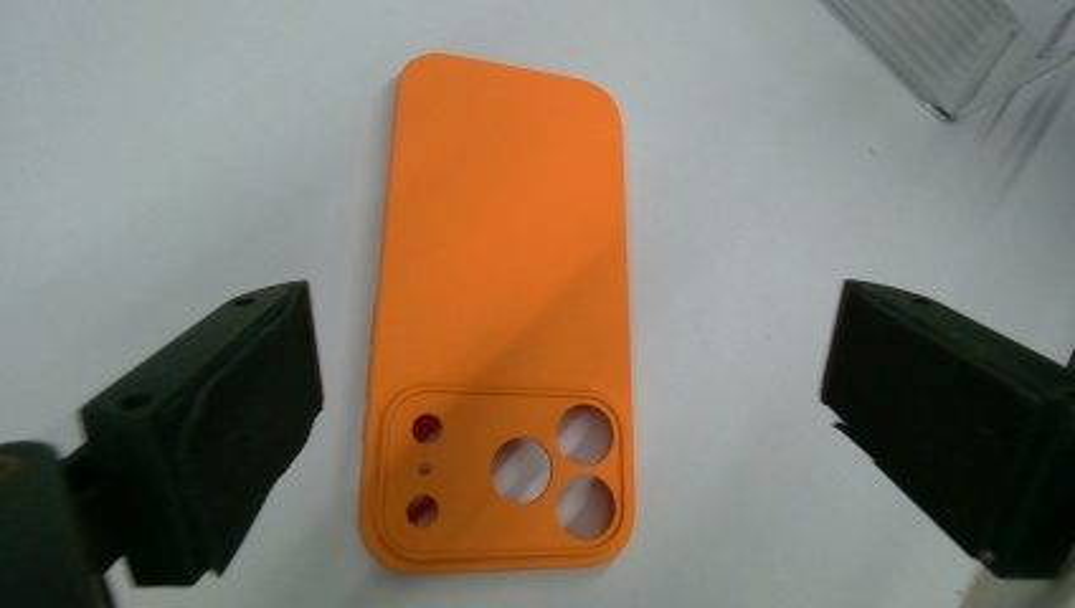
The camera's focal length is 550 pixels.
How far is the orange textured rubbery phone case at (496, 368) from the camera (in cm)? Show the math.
Physical size ≈ 14.9 cm
Opposite edges: (496, 67), (496, 568)
Apparent size = 568 - 67 = 501 px
Distance from the camera = focal length * physical size / apparent size = 550 * 14.9 / 501 = 16.4 cm
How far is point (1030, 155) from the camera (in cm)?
26.0
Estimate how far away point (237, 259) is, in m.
0.15
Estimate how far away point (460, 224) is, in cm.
16.0
